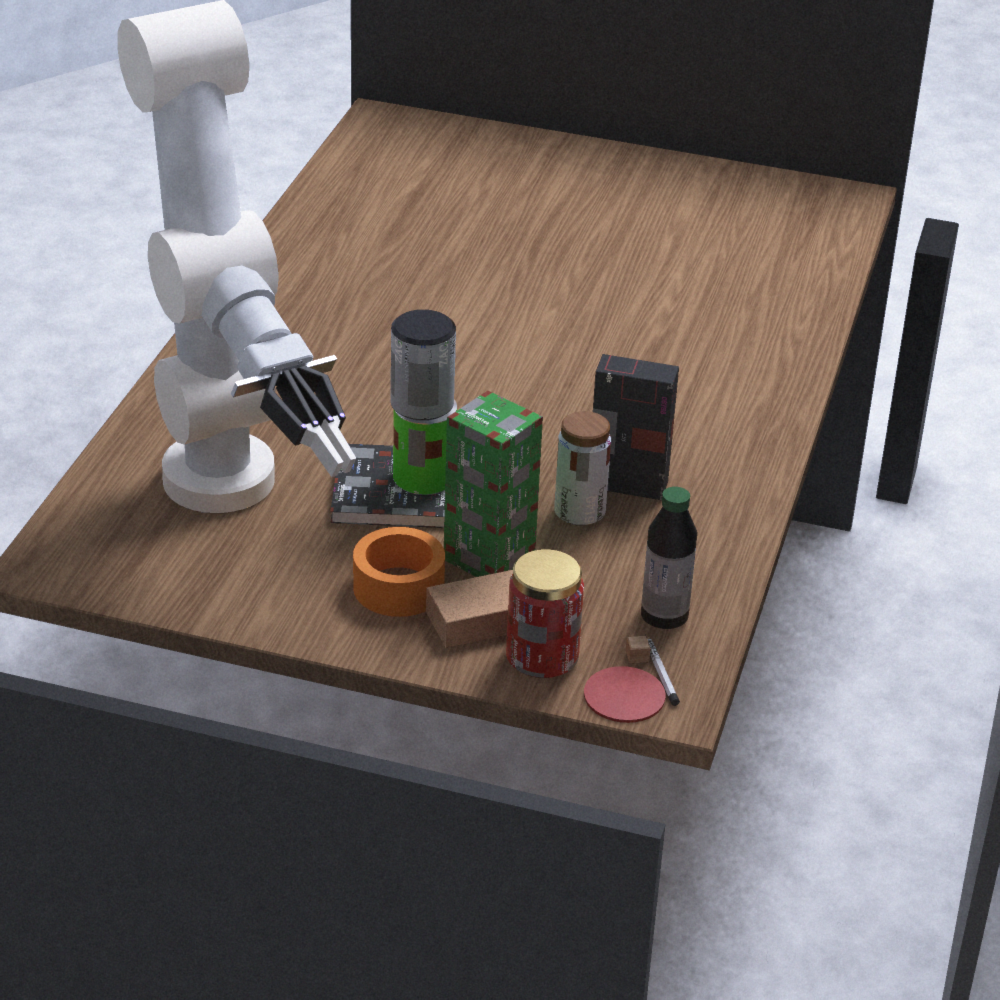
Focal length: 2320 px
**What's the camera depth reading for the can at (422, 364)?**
8.6 ft

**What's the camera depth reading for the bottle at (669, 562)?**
8.3 ft

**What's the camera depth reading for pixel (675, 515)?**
8.3 ft

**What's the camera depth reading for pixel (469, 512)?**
8.6 ft

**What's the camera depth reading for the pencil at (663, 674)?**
8.3 ft

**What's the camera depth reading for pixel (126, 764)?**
7.2 ft

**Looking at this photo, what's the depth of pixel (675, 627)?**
8.5 ft

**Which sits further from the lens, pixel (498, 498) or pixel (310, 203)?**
pixel (310, 203)

